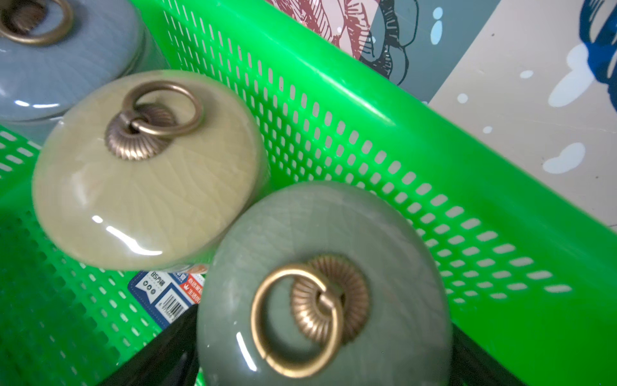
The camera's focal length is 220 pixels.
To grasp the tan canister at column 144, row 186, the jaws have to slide left.
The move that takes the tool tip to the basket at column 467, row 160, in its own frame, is 0.06m right, 0.06m up and 0.02m forward.
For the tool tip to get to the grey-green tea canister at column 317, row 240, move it 0.00m right, 0.05m up and 0.01m back.
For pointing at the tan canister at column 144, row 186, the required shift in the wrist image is up.
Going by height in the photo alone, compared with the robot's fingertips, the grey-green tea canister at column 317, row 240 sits higher.
